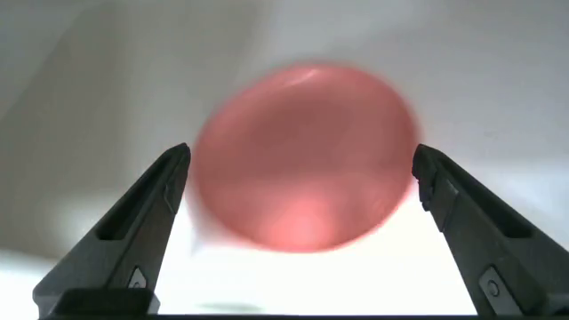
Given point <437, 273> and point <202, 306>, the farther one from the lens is point <202, 306>.
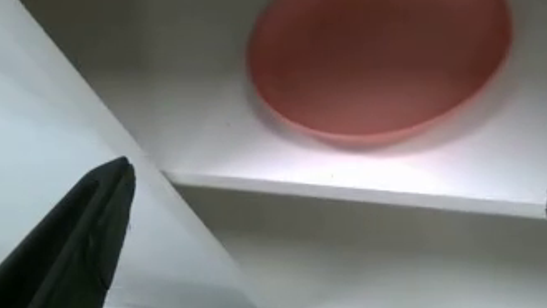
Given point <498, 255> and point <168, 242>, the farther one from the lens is point <498, 255>.
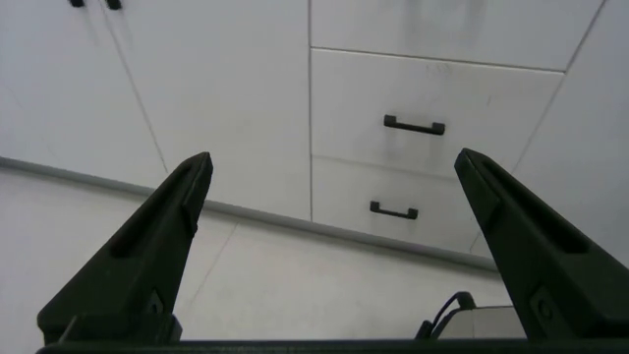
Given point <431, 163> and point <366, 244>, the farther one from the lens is point <366, 244>.
